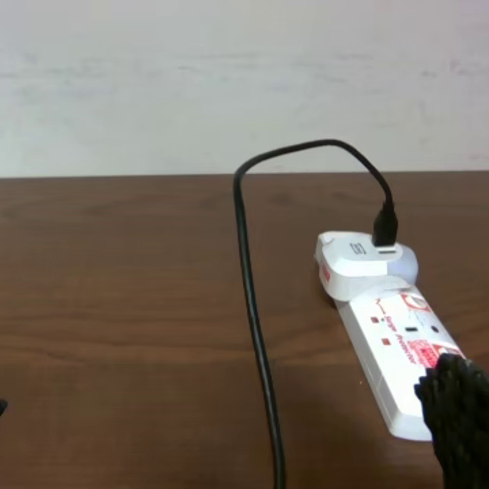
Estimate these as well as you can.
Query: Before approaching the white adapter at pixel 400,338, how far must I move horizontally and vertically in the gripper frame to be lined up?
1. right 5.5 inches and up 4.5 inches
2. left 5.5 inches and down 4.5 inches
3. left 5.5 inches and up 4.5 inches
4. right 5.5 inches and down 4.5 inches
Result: 4
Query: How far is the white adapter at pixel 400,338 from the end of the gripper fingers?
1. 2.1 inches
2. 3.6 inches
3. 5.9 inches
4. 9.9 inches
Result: 4
